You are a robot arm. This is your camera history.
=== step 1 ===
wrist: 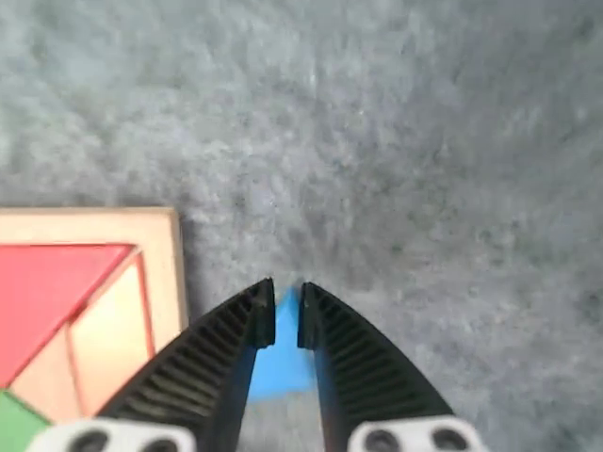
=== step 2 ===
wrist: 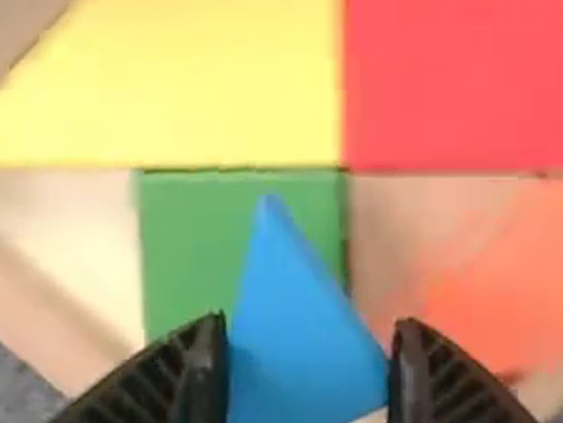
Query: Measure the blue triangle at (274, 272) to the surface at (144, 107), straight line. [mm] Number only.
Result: 42
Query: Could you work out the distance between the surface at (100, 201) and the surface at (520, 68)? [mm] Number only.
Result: 78
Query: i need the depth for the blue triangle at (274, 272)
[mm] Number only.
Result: 119
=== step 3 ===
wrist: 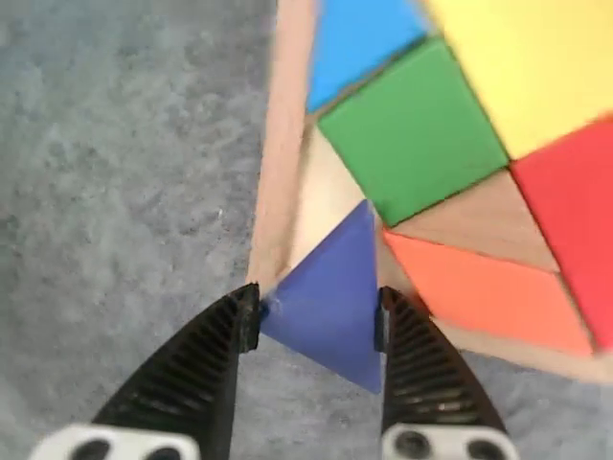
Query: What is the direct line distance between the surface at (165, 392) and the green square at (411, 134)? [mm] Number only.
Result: 82
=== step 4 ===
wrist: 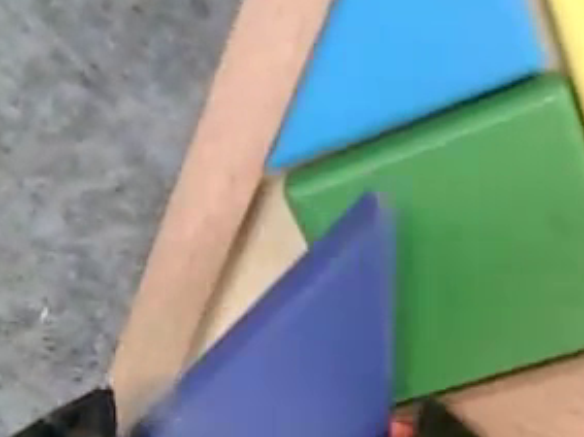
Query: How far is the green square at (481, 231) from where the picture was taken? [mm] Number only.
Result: 125
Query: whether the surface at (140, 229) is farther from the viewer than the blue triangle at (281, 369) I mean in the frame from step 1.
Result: No.
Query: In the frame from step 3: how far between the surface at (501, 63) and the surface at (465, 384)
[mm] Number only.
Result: 73
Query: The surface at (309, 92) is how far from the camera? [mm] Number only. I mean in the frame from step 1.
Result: 120
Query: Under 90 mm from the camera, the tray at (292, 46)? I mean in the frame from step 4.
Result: No.
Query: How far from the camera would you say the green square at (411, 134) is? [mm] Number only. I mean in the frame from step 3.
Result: 110
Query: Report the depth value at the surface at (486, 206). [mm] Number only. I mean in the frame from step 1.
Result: 127
